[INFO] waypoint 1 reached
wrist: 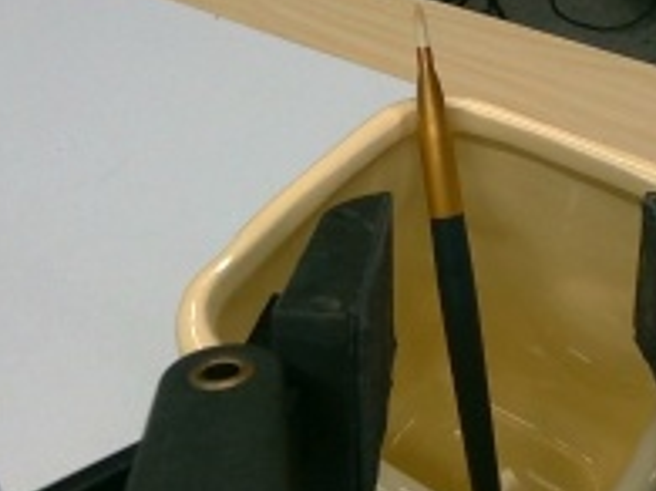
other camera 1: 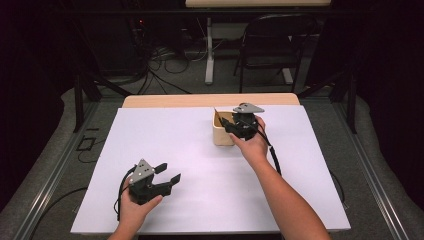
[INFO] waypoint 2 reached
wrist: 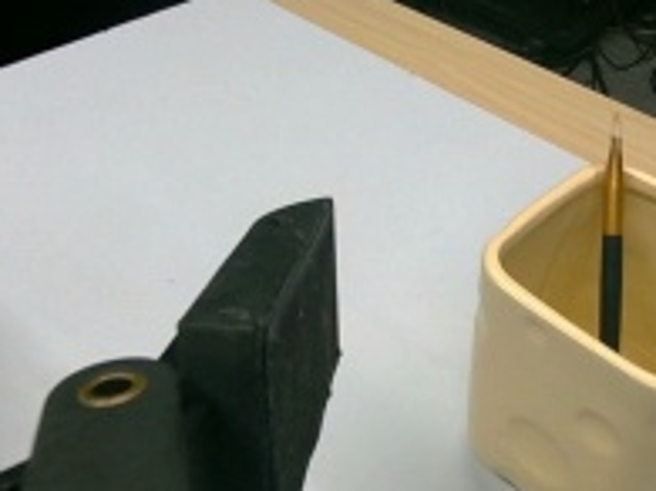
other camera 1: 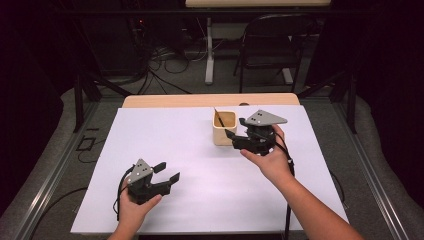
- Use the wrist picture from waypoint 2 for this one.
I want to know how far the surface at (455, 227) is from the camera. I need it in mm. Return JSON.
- {"answer_mm": 394}
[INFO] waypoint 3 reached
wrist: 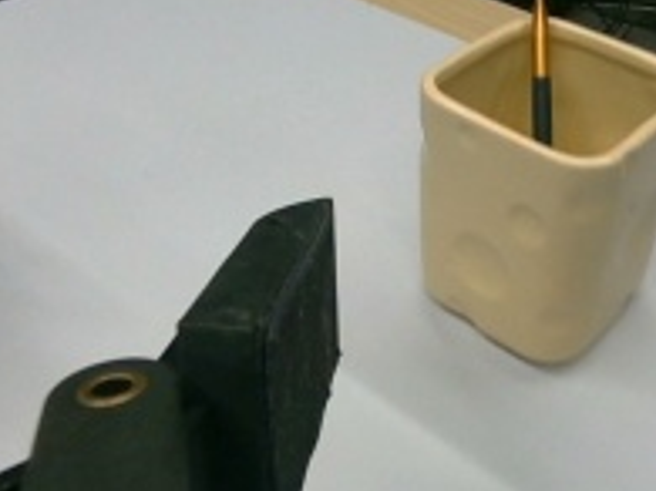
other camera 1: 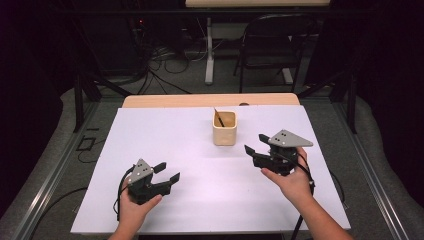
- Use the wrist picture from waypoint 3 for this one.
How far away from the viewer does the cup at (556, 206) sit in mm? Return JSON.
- {"answer_mm": 229}
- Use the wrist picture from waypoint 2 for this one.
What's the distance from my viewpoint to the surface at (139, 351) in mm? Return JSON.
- {"answer_mm": 351}
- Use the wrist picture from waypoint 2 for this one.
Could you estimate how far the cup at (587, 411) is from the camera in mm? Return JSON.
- {"answer_mm": 211}
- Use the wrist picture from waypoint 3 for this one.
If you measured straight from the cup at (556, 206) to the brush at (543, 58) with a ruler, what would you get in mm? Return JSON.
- {"answer_mm": 80}
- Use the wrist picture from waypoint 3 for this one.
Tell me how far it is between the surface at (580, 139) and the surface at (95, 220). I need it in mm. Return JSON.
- {"answer_mm": 237}
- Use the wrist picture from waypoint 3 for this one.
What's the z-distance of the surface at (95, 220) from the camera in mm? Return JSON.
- {"answer_mm": 384}
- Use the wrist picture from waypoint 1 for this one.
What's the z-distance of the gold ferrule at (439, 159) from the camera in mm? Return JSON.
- {"answer_mm": 148}
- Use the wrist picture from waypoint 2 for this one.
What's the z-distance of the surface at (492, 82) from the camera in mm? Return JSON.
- {"answer_mm": 531}
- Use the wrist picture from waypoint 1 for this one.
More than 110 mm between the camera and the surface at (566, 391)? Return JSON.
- {"answer": true}
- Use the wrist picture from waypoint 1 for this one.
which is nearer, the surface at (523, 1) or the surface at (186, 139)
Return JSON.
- {"answer": "surface at (186, 139)"}
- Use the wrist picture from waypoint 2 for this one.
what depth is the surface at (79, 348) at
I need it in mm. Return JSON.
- {"answer_mm": 355}
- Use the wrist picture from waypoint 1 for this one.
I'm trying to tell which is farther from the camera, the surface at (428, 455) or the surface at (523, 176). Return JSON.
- {"answer": "surface at (428, 455)"}
